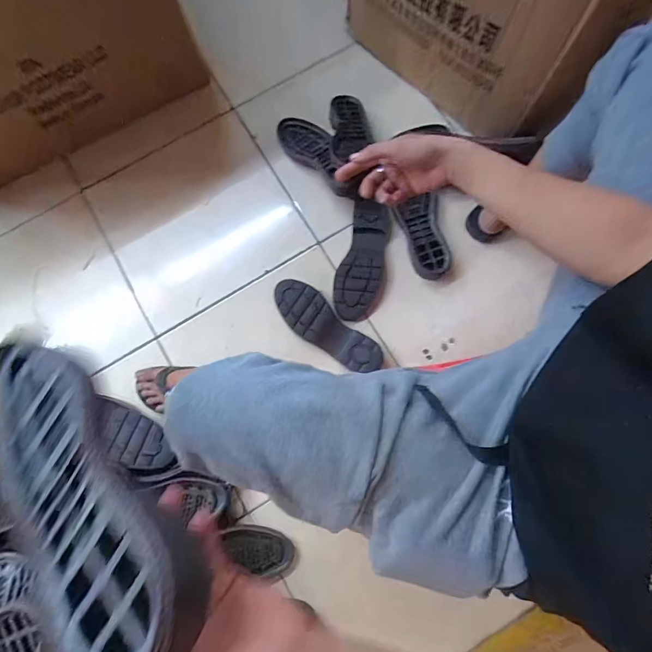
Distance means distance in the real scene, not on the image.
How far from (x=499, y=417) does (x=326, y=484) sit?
0.173 meters

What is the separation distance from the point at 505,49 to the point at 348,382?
68.4cm

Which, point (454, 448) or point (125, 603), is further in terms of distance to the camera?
point (454, 448)

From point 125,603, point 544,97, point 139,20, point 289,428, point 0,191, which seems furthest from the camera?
point 0,191

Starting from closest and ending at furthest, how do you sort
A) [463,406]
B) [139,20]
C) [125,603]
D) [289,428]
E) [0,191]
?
[125,603] → [289,428] → [463,406] → [139,20] → [0,191]

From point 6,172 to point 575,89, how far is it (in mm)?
1266

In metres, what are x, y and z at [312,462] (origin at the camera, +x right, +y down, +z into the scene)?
(-0.011, 0.116, 0.324)

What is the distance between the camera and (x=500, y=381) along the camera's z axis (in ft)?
1.262

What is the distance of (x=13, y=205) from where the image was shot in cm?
96.0

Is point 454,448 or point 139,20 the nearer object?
point 454,448

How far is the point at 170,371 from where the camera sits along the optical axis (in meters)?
0.741

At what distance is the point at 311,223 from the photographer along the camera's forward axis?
2.870 feet

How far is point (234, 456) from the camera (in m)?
0.321

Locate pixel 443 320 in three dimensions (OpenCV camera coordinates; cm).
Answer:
(24.4, -1.1, 79.0)

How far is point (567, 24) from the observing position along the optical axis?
0.647 metres

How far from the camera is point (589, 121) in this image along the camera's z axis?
0.515m

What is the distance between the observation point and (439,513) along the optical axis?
1.093 feet

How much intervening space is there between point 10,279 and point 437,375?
98.0 centimetres

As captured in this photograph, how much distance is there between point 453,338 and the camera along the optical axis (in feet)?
2.577

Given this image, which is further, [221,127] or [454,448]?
[221,127]

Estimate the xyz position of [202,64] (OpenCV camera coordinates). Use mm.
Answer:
(-288, -612, 889)

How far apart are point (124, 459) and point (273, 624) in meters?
0.596

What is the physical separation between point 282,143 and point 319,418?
0.757m
